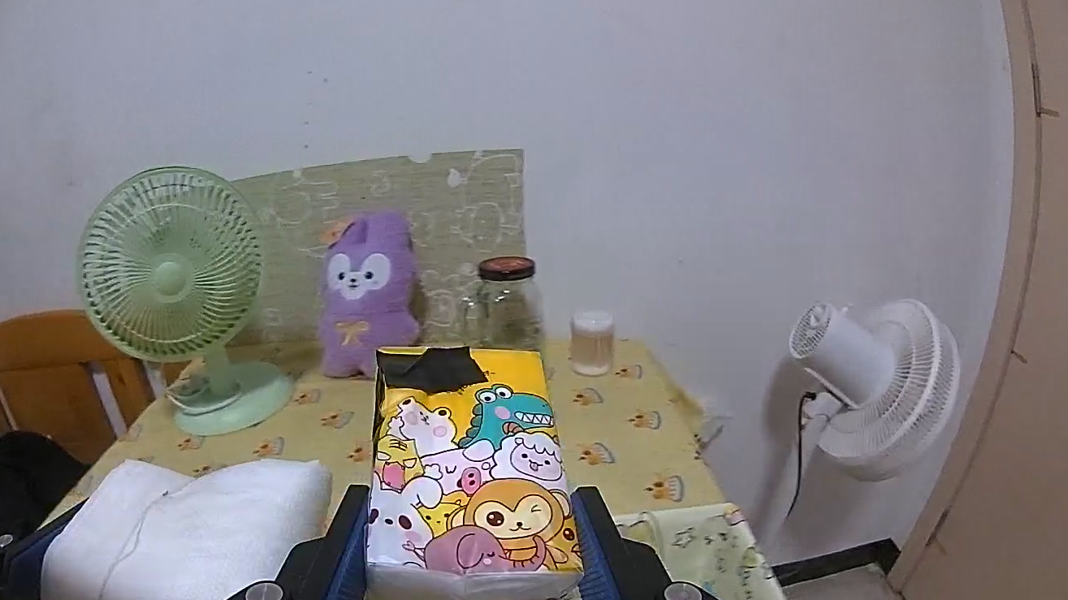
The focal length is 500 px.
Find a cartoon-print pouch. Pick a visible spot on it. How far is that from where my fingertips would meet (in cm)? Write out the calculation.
Where the fingertips would meet: pixel (476, 511), depth ≈ 12.9 cm
Cartoon-print pouch: pixel (469, 511), depth ≈ 10.7 cm
Ahead = object depth - fingertip depth = 10.7 - 12.9 = -2.2 cm
Right of the fingertips ≈ -0.2 cm
Down from the fingertips ≈ -0.6 cm
Distance = √(ahead² + right² + down²) = √((-2.2)² + (-0.2)² + (-0.6)²) = 2.3 cm
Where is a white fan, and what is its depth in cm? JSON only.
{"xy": [884, 365], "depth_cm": 52.3}
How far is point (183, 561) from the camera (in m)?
0.108
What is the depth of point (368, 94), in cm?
59.1
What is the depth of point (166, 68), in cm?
55.5
